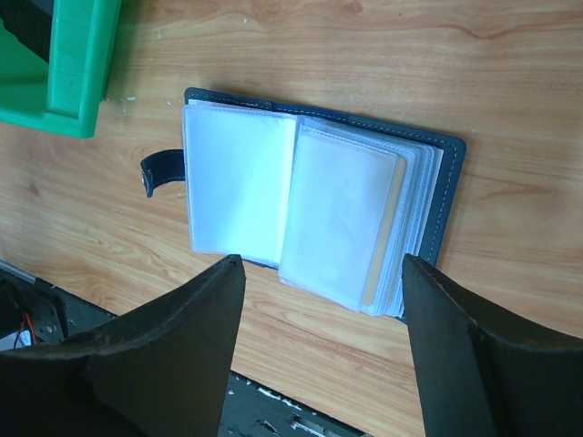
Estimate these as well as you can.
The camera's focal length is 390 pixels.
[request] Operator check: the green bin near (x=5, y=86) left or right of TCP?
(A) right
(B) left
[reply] B
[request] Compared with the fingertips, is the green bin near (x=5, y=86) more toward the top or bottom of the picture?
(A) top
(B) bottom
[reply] A
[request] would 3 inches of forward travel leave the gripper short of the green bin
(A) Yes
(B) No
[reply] A
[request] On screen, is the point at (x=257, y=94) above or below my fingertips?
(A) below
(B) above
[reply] B
